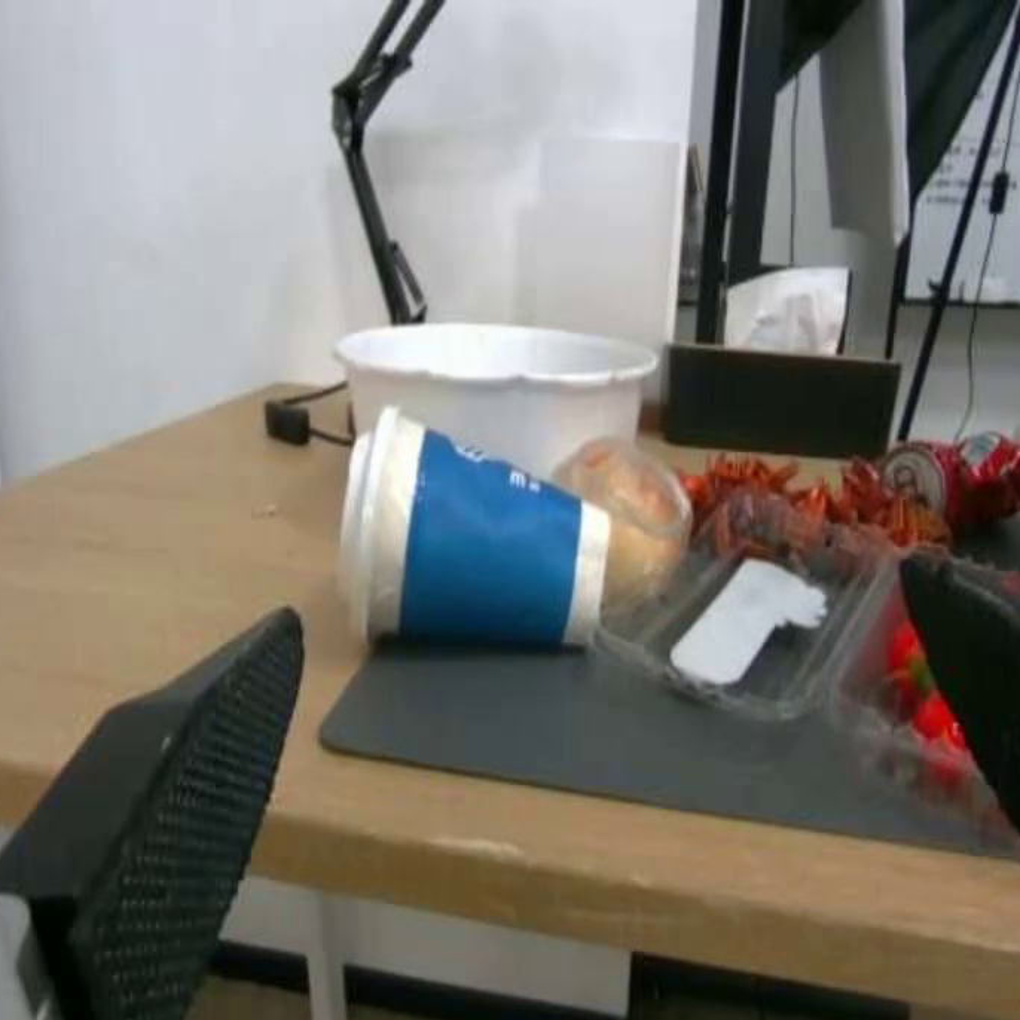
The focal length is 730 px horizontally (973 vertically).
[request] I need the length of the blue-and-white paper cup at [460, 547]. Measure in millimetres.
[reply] About 117 millimetres
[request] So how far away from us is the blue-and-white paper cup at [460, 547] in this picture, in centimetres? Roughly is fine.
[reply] About 32 centimetres
